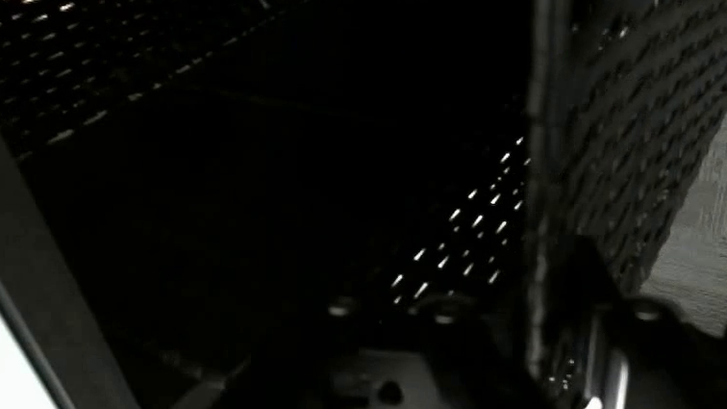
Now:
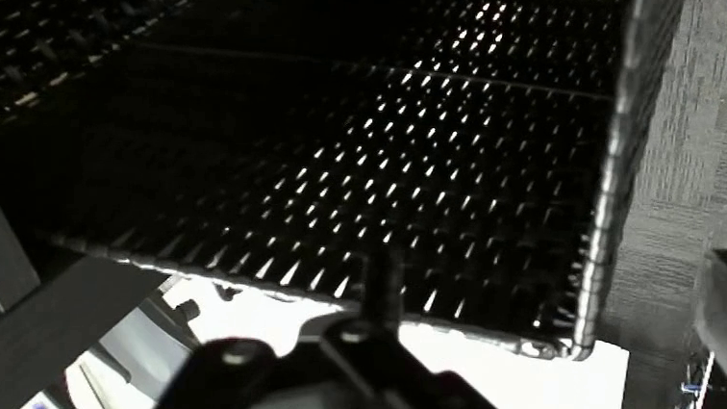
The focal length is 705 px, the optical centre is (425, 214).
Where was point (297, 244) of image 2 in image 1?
hidden
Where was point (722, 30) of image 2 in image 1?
out of view
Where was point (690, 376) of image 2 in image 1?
out of view
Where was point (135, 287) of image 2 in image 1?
out of view
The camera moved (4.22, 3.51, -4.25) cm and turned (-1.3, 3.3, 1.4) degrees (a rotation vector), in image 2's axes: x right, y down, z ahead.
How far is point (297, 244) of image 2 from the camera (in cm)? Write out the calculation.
In image 1: hidden, so can't triangulate
Estimated depth ≈ 24.1 cm
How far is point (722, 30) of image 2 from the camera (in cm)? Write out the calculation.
In image 1: out of view, so can't triangulate
Estimated depth ≈ 135.4 cm
